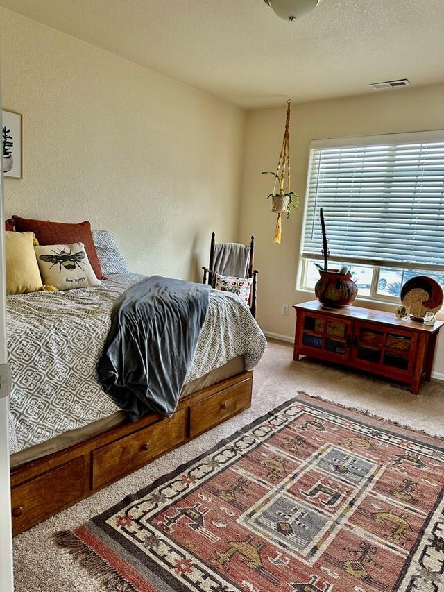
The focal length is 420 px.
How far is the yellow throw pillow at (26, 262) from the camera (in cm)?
238.9
